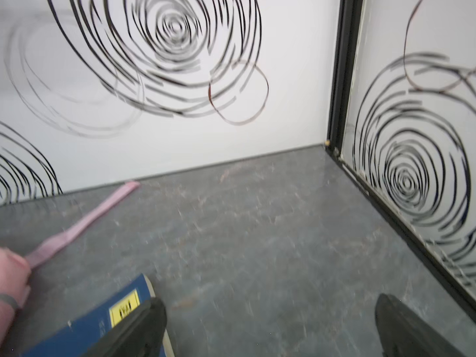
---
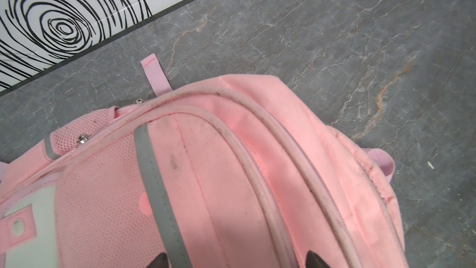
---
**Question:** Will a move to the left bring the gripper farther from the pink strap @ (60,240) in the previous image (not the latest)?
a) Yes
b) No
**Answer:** b

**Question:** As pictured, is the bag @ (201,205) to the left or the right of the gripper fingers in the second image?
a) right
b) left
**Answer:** b

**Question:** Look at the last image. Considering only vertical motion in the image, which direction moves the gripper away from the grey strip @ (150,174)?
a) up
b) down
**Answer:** b

